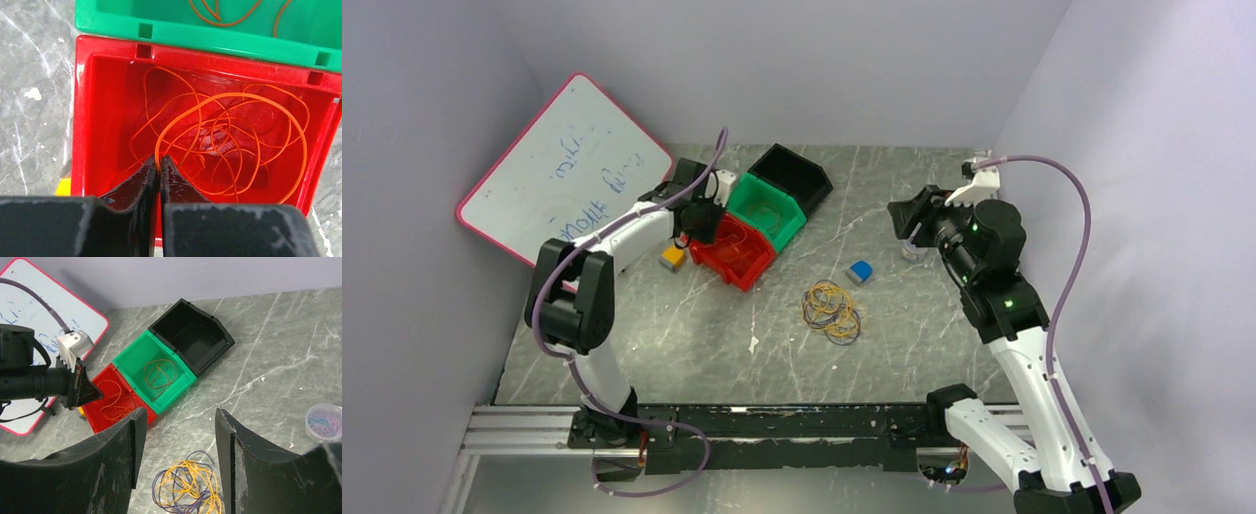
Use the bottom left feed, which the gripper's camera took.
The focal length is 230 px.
Question: What's the distance between the green bin at (135, 353) and the round clip tub at (326, 422)? Tell me briefly.
Answer: Just about 44.4 cm.

Question: What's the distance between the surface at (318, 388) and the surface at (238, 392)? Tell me briefly.
Answer: Just about 15.5 cm.

Question: What's the distance between the surface at (264, 405) and the surface at (138, 317)? Tell me briefly.
Answer: Just about 49.7 cm.

Question: What's the distance between the surface at (254, 277) and the surface at (328, 369)? Tell me briefly.
Answer: Just about 29.1 cm.

Question: Need depth of the green bin at (135, 353) from the camera. Answer in a sentence.
Answer: The camera is 60.2 cm from the green bin at (135, 353).

Question: What's the distance from my viewpoint to the round clip tub at (326, 422)? Tell me briefly.
Answer: 35.2 cm or so.

